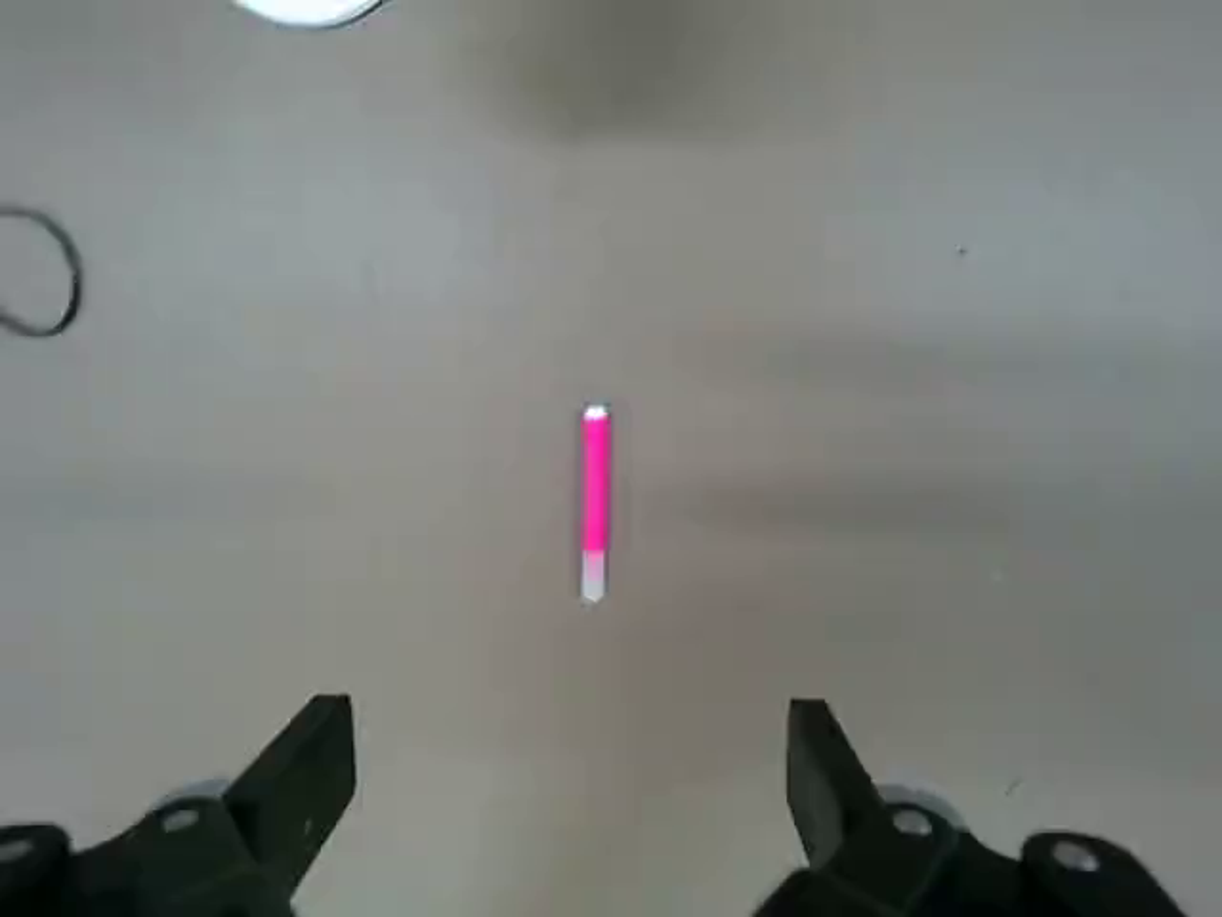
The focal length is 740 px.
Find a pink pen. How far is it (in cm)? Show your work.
Location: (594, 503)
Edge pixels: (594, 602), (597, 406)
Apparent size = √((597 - 594)² + (602 - 406)²) = 196 px
Actual size ≈ 13.5 cm
Depth = focal length × actual size / apparent size = 740 × 13.5 / 196 = 51.0 cm
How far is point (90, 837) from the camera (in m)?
0.570
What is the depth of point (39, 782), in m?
0.557
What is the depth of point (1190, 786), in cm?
55.2
